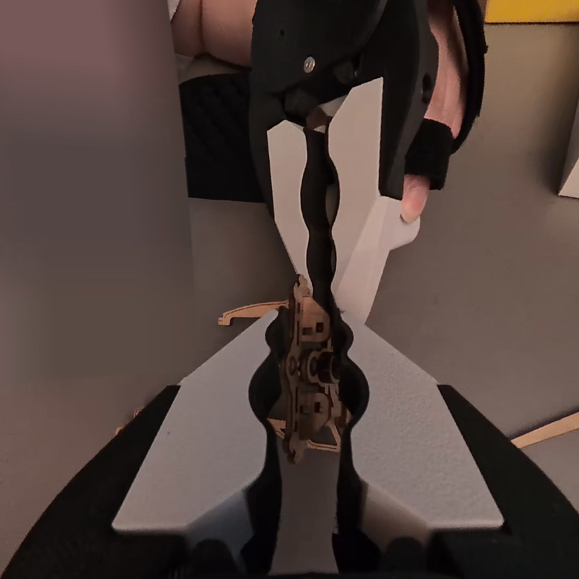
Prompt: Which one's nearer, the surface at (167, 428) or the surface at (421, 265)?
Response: the surface at (167, 428)

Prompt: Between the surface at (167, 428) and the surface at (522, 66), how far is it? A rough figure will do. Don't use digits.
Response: thirty-seven centimetres

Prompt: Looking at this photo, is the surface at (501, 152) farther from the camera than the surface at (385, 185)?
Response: yes

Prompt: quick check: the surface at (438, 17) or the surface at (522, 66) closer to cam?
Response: the surface at (438, 17)

